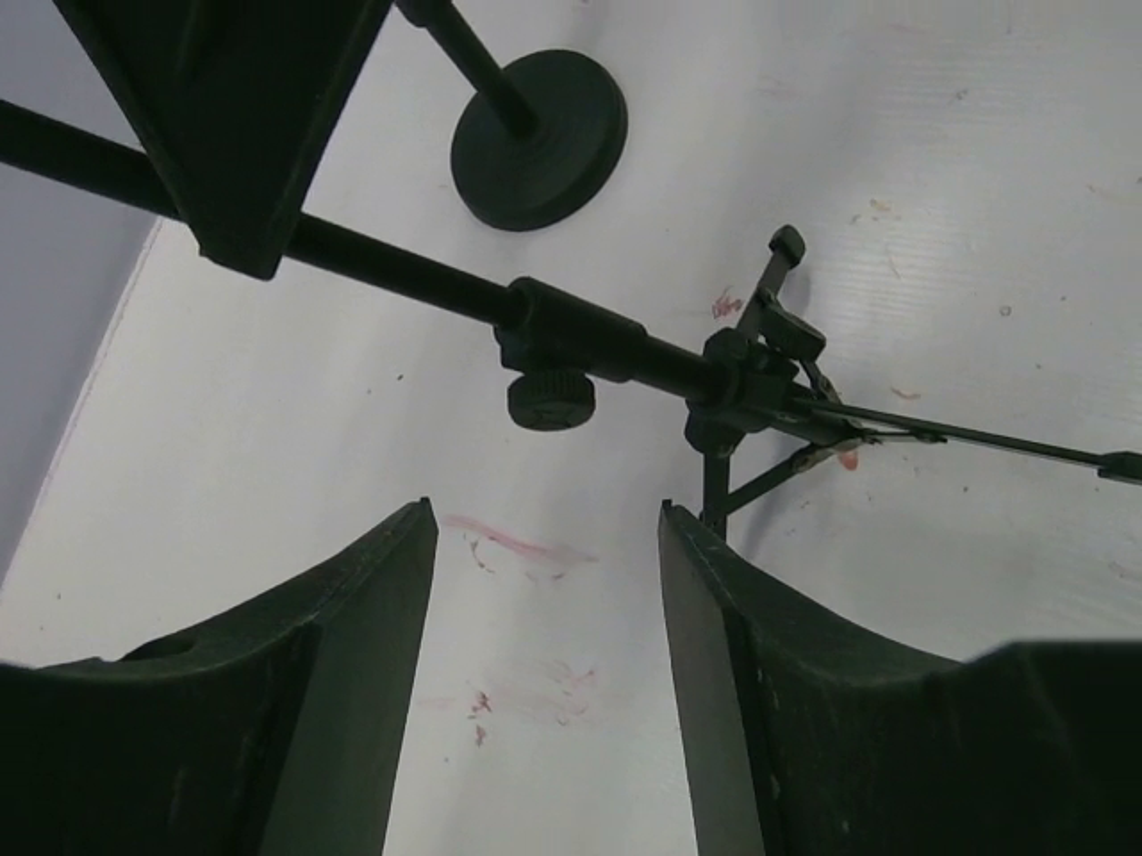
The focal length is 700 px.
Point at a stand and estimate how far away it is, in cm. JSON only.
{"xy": [541, 132], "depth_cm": 38.9}
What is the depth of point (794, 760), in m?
0.061
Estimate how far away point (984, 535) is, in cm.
27.2
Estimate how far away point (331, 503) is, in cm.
41.5
